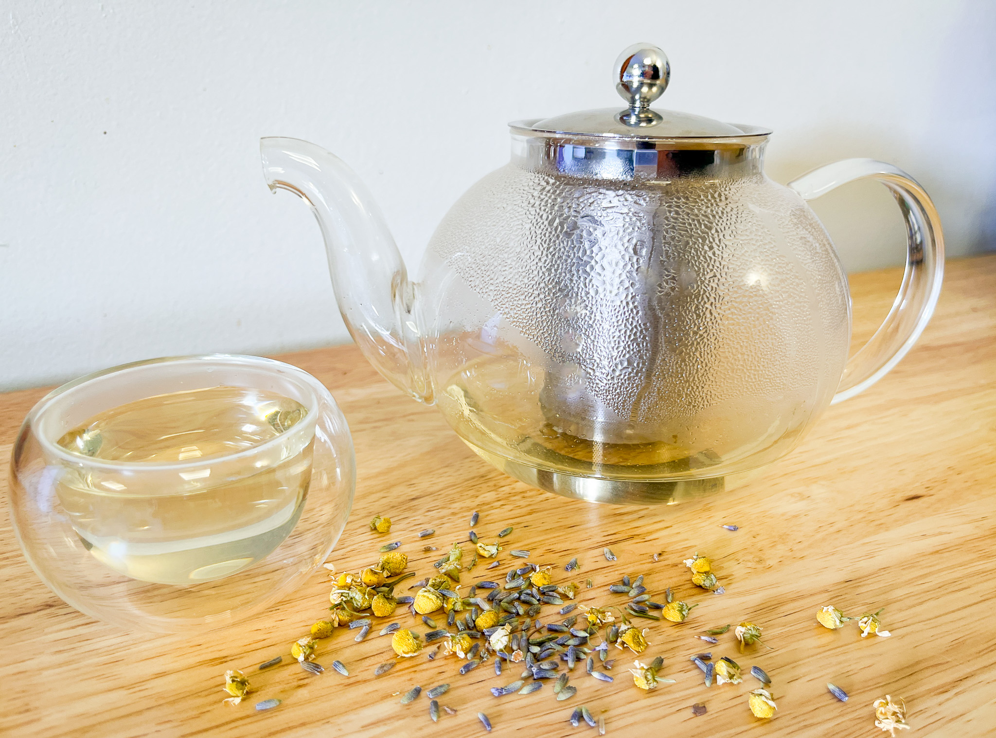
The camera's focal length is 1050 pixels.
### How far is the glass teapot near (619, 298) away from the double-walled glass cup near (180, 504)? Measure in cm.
13

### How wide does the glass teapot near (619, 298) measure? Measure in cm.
18

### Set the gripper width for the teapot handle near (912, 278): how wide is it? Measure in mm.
59

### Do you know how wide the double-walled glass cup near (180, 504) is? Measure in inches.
3

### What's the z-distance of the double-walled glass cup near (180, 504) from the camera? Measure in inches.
10

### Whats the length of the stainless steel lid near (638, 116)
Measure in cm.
8

